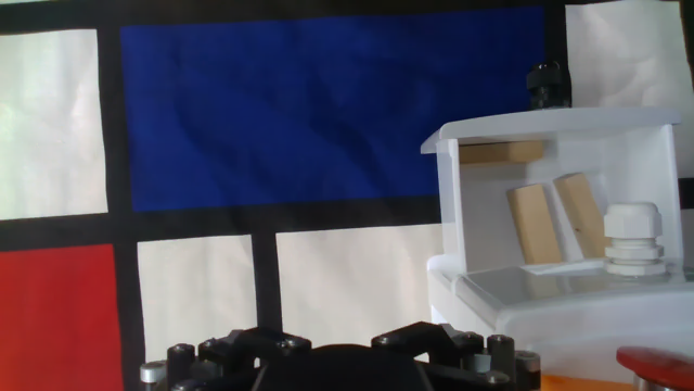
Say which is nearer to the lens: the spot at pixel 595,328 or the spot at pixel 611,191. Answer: spot at pixel 595,328
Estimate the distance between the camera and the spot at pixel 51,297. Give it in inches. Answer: 16.5
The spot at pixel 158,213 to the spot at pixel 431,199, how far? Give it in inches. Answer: 9.2
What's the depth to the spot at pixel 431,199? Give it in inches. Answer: 16.7
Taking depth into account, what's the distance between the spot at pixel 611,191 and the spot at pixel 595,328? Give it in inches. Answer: 8.9
